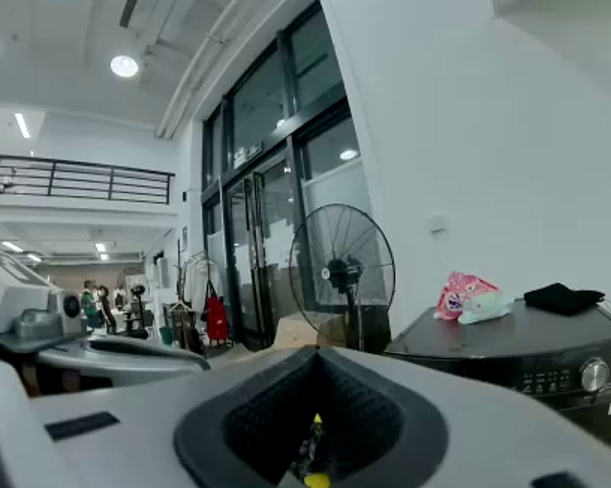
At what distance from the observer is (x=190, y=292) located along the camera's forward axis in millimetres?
3216

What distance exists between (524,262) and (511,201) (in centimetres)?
32.2

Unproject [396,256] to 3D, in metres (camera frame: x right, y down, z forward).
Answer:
(0.571, 0.082, 1.356)

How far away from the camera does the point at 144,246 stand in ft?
16.25

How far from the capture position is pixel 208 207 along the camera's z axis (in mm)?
4111

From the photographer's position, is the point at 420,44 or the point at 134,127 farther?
the point at 134,127

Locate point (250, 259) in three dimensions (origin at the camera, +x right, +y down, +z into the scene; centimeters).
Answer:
(-73.5, 21.2, 299.0)

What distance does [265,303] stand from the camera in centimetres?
282.4

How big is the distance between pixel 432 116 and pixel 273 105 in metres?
2.43

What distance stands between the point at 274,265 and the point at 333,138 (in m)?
1.63

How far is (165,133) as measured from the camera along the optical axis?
4.64 metres

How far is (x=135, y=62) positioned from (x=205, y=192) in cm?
292.5

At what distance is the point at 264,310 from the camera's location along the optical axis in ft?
9.18

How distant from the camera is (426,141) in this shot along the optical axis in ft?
3.94

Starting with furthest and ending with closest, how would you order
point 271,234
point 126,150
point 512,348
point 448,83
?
point 126,150, point 271,234, point 448,83, point 512,348

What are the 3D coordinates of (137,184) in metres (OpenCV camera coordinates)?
(-3.628, -1.243, 4.154)

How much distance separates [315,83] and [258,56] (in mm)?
1729

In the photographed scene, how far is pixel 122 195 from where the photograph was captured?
3.97 meters

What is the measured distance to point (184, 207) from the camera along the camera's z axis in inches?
162.85

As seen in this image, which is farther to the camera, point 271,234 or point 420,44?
point 271,234

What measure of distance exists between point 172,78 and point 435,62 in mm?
4836

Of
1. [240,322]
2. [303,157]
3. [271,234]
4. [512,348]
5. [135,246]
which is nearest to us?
[512,348]

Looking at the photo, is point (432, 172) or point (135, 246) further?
point (135, 246)
